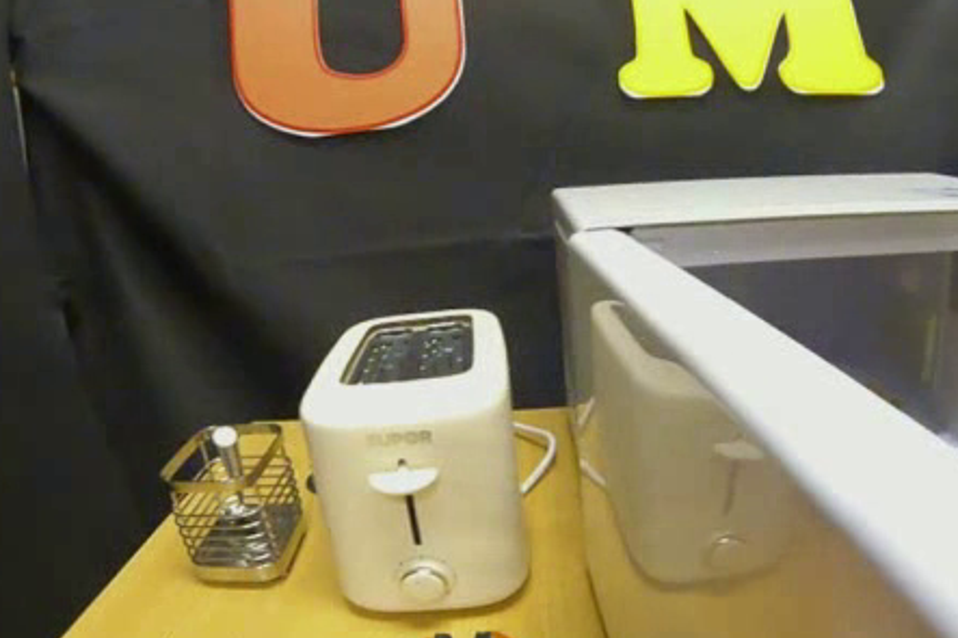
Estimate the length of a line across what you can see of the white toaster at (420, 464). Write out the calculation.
Actual size ~ 11.5 cm
Edge pixels: (310, 477), (517, 453)
Size in the image = sqrt((517 - 310)**2 + (477 - 453)**2) = 208 px
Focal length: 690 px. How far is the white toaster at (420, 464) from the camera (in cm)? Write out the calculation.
Depth = focal length * actual size / size in the image = 690 * 11.5 / 208 = 38.1 cm
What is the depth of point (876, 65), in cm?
71.2
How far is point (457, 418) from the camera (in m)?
0.357
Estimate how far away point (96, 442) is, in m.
0.729
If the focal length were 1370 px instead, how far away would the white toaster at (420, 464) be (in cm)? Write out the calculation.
Depth = focal length * actual size / size in the image = 1370 * 11.5 / 208 = 75.7 cm
